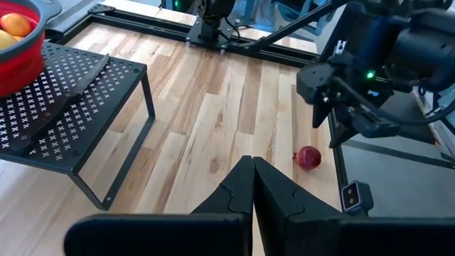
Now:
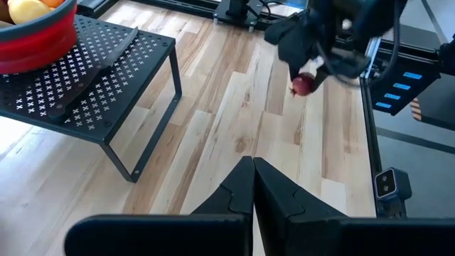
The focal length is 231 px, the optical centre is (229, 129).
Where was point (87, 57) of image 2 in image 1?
[55, 85]
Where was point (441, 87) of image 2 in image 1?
[399, 100]
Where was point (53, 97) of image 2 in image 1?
[17, 128]
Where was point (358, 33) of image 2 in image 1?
moved
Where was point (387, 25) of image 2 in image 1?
moved
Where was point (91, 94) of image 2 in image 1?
[59, 123]
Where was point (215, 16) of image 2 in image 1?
[187, 39]
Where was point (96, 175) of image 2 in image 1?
[64, 205]
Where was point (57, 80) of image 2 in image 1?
[22, 109]
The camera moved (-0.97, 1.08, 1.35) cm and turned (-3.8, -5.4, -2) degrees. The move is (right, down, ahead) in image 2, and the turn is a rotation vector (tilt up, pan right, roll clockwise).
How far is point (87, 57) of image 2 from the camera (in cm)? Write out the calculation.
Same point in image 1: (55, 85)
Lens distortion: small
With the camera's turn undone = (55, 85) rotated by (3.8, 5.4, 2) degrees = (86, 67)
Disparity in y = 67 − 57 = 10 px
Pixels from centre = 67 − 129 = -62 px
Depth = (focal length × move down − pixels from centre × move ahead) ÷ disparity = (231 × 1.08 − (-62) × 1.35) ÷ 10 = (249.48 − (-83.7)) ÷ 10 = 333.18 ÷ 10 = 33.3 cm
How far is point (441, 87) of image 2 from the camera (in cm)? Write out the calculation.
Same point in image 1: (399, 100)
Lens distortion: small
With the camera's turn undone = (399, 100) rotated by (3.8, 5.4, 2) degrees = (439, 88)
Disparity in x = 439 − 441 = -2 px, too small to triangulate
Depth by eye ≈ 206.2 cm
